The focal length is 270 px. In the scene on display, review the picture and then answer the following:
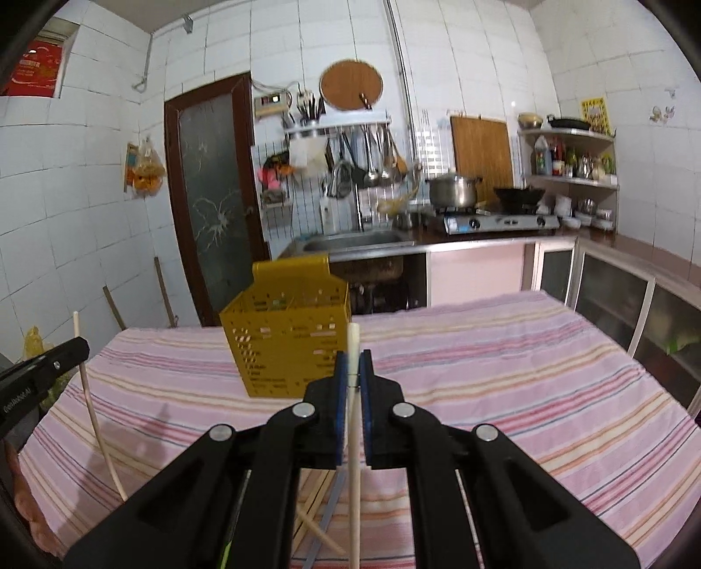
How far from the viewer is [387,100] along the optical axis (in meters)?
1.301

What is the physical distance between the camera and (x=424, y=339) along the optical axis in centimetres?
40.4

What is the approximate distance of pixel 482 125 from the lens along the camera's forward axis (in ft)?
4.434

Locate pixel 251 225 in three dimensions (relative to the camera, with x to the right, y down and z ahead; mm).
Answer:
(-606, -377, 1529)

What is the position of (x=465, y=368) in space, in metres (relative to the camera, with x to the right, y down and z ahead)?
(0.152, 0.109, 0.328)

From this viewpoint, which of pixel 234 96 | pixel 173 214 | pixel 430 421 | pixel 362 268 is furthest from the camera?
pixel 173 214

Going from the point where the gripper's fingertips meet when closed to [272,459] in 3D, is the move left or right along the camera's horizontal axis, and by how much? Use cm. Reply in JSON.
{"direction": "left", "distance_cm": 2.0}

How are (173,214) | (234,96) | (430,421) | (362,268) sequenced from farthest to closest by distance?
(173,214) > (234,96) > (362,268) > (430,421)

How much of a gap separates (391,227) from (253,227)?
32.03 inches

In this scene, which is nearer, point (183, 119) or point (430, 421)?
point (430, 421)

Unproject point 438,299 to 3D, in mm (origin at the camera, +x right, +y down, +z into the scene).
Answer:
(383, 54, 1154)

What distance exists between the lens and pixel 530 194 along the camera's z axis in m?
1.112

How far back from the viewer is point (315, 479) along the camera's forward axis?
0.206 meters

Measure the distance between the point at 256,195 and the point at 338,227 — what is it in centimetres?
52.8

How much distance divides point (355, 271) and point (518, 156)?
56.53 inches

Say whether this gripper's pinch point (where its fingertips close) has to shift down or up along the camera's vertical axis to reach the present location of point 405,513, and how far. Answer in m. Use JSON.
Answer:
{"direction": "down", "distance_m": 0.153}

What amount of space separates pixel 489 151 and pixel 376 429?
6.026ft

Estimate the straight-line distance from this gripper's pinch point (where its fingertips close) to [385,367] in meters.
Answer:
0.250

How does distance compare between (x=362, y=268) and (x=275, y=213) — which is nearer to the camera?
(x=362, y=268)

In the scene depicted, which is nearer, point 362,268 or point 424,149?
point 362,268

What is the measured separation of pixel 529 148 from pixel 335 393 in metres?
2.062

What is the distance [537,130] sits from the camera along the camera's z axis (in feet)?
4.012

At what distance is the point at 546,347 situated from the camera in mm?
327

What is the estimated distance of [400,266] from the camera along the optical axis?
115.7cm

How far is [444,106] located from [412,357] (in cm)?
162.0

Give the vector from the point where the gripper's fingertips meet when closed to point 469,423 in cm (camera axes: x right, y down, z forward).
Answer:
(12.5, 11.0, 11.3)

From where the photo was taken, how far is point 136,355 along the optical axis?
1.340 ft
